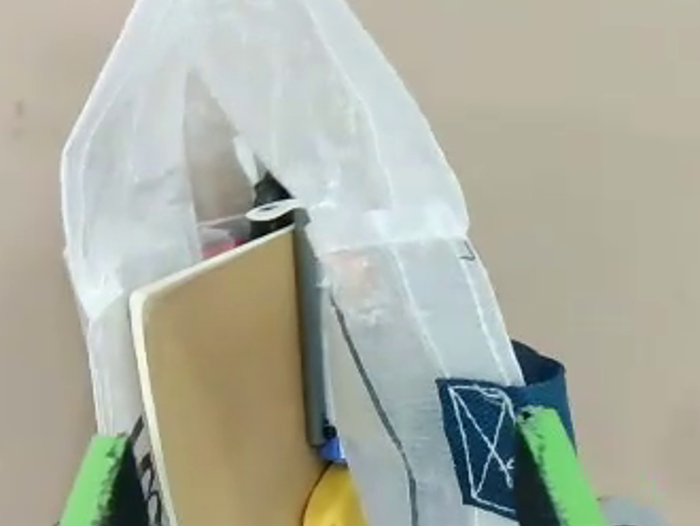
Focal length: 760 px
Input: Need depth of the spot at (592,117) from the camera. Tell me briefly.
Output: Roughly 0.437 m.
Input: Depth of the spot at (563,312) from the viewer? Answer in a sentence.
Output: It's roughly 0.441 m from the lens.
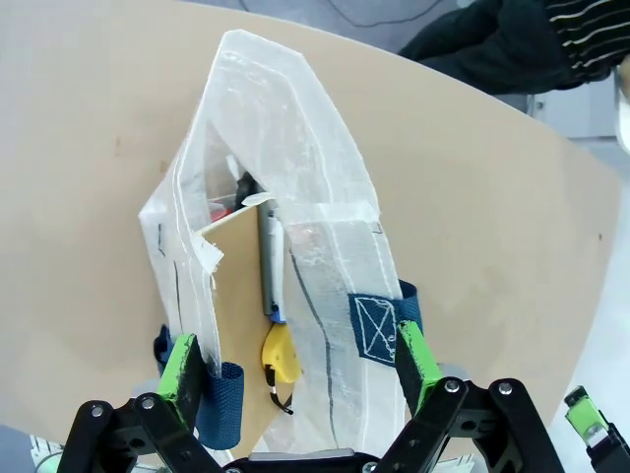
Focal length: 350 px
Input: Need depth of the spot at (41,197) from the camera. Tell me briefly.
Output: Roughly 0.305 m.
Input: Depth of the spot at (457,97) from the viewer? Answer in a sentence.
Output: It's roughly 0.412 m from the lens.
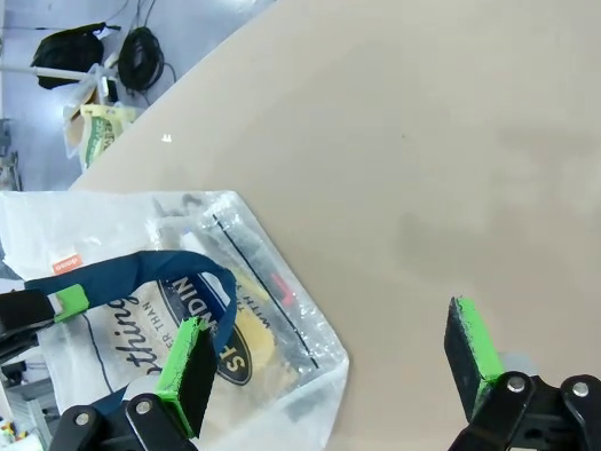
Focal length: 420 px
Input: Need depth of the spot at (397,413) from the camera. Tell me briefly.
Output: Roughly 0.380 m.
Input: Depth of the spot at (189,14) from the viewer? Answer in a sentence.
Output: It's roughly 1.677 m from the lens.
